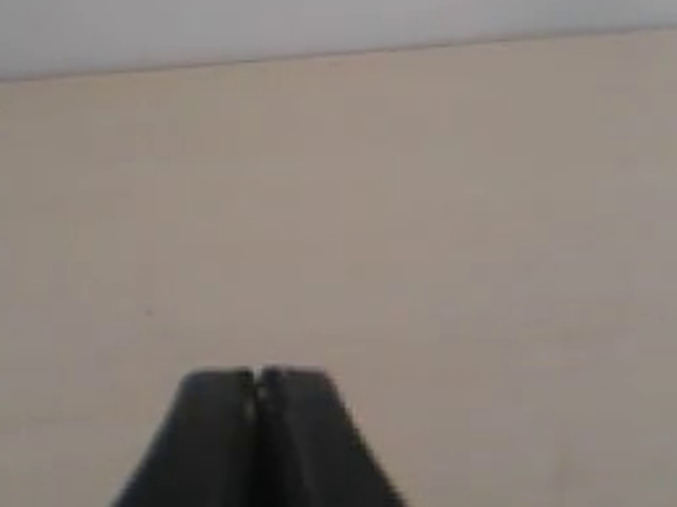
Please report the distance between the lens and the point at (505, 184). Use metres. Depth: 0.594 metres.
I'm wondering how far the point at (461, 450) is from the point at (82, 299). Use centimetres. Looks like 16.4 centimetres.
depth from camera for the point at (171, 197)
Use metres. Roughly 0.578 metres.
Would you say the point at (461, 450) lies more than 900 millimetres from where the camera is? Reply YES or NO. NO
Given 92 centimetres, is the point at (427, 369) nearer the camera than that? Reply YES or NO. YES
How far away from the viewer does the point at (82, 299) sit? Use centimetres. 50.9 centimetres, roughly.
